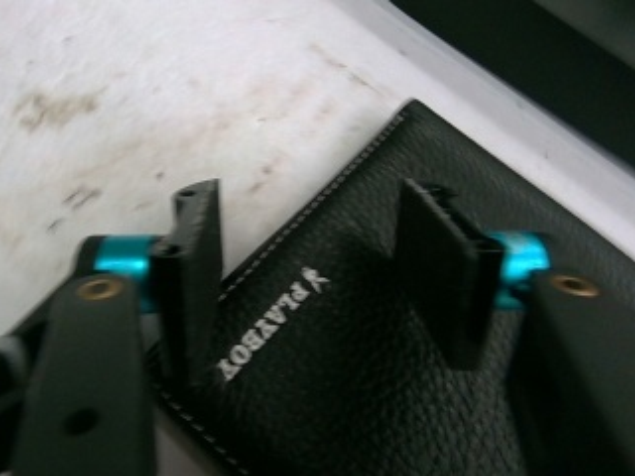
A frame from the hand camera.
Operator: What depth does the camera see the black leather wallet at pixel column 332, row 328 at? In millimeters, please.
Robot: Estimated at 98 millimeters.
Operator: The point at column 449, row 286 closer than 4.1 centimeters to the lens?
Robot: No
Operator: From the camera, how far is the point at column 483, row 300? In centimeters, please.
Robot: The depth is 8.5 centimeters.
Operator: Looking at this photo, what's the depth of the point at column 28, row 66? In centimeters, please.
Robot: 11.9 centimeters from the camera.
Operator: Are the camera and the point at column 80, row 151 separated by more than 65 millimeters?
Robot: Yes
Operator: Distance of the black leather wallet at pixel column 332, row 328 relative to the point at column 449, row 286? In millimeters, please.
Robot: It's about 27 millimeters.
